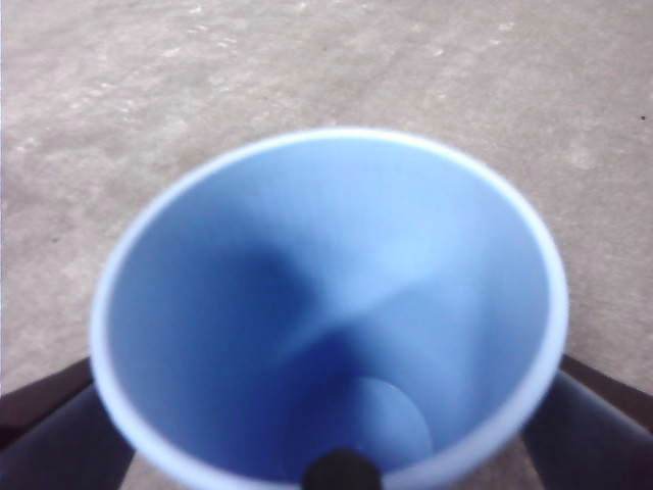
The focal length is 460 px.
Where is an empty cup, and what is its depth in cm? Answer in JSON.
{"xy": [327, 307], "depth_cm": 13.9}
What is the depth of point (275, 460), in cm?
14.0
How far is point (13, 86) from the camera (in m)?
0.376
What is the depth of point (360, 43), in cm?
37.0
